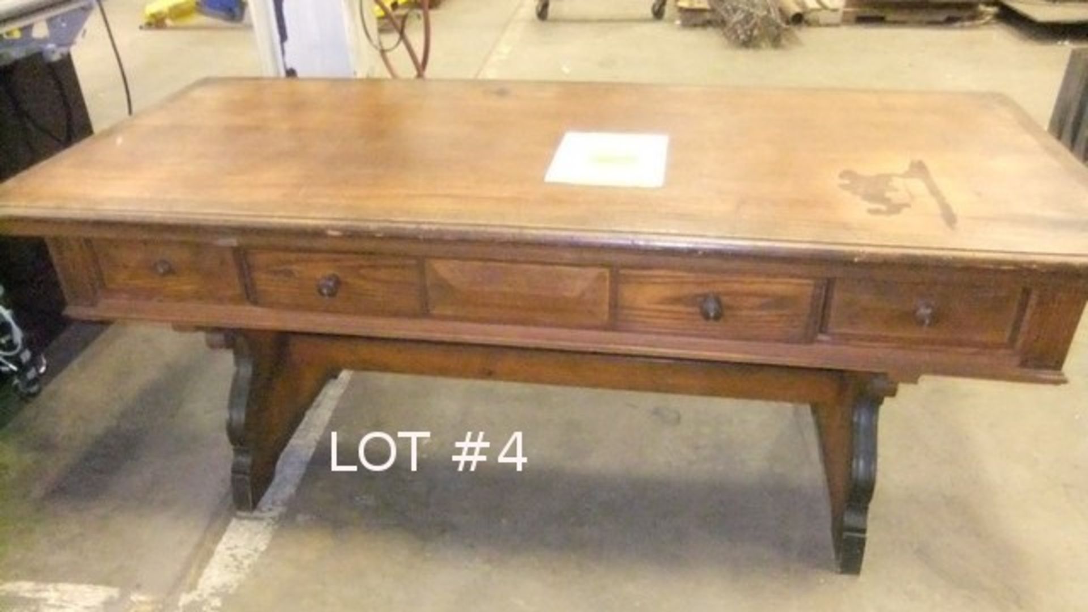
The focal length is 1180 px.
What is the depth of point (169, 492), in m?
2.57
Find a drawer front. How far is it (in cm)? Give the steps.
Position in the image: (717, 305)
Edges: (619, 298), (813, 311)
Size in the image = √((813 − 619)² + (311 − 298)²) = 194 px
Real size ≈ 32.4 cm
Depth = focal length × real size / size in the image = 1180 × 32.4 / 194 = 197.1 cm
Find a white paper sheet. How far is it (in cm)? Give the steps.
Position in the image: (610, 159)
Edges: (552, 161), (667, 157)
Size in the image = √((667 − 552)² + (161 − 157)²) = 115 px
Real size ≈ 21.3 cm
Depth = focal length × real size / size in the image = 1180 × 21.3 / 115 = 218.6 cm
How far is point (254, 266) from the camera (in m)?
2.09
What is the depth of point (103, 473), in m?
2.63
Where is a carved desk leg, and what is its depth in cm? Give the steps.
Position in the image: (851, 459)
Edges: (844, 573), (855, 375)
Size in the image = √((855 − 844)² + (573 − 375)²) = 198 px
Real size ≈ 38.3 cm
Depth = focal length × real size / size in the image = 1180 × 38.3 / 198 = 228.3 cm
